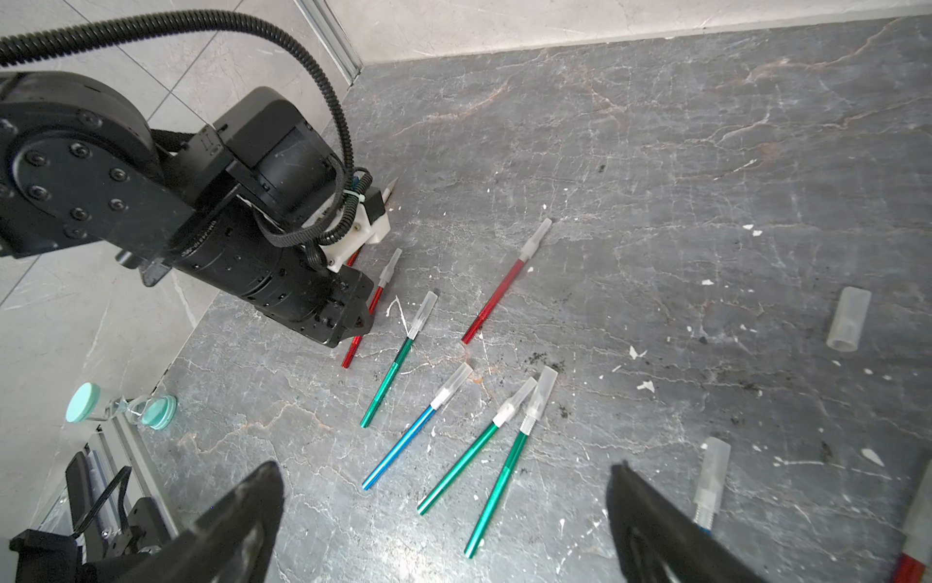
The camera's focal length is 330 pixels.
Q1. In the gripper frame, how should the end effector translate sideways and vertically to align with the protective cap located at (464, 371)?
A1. Move 12 mm to the right and 106 mm down.

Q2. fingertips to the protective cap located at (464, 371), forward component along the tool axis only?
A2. 174 mm or so.

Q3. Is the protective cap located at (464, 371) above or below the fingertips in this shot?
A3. The protective cap located at (464, 371) appears above the fingertips in the shot.

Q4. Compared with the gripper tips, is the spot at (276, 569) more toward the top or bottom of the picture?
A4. The spot at (276, 569) is closer to the bottom edge than the gripper tips.

